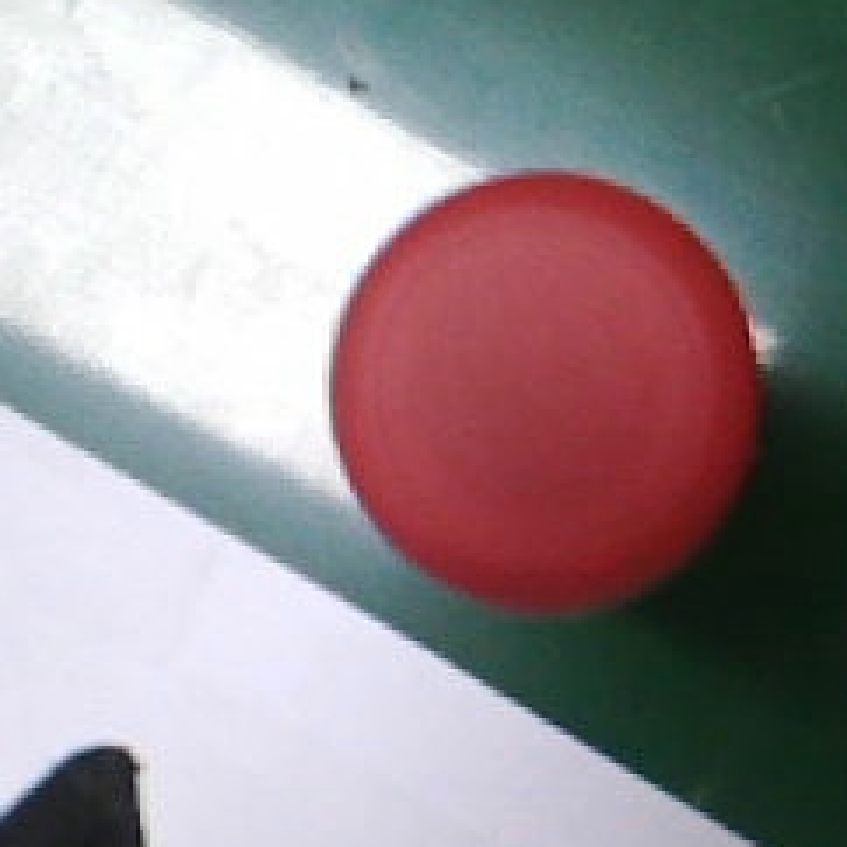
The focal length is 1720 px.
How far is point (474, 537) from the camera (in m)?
0.14
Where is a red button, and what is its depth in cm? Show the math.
Position in the image: (551, 393)
Edges: (450, 583), (642, 198)
Size in the image = √((642 − 450)² + (583 − 198)²) = 430 px
Actual size ≈ 3.5 cm
Depth = focal length × actual size / size in the image = 1720 × 3.5 / 430 = 14.0 cm
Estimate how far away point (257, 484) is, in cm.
22.4
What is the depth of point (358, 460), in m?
0.14
